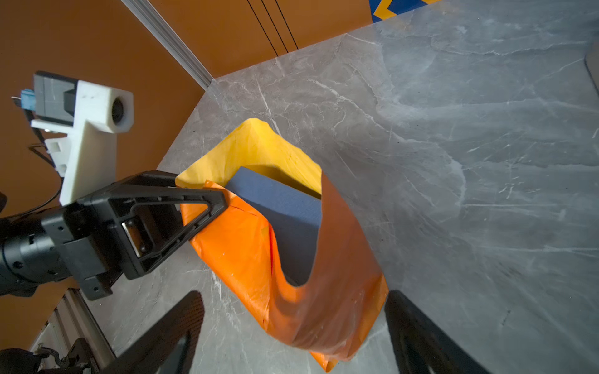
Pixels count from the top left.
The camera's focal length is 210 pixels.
The depth at the surface at 351,194 is 28.2 centimeters.
Along the camera's viewing axis, the surface at 209,231 is 17.9 centimeters out.
The picture puts the surface at 68,298 at a depth of 53.2 centimeters.
The depth of the surface at 74,232 is 13.8 centimeters.
In this image, the depth of the surface at 261,97 is roughly 53.2 centimeters.
The depth at the surface at 330,22 is 50.4 centimeters.
The camera sees the surface at 102,264 at a depth of 14.6 centimeters.
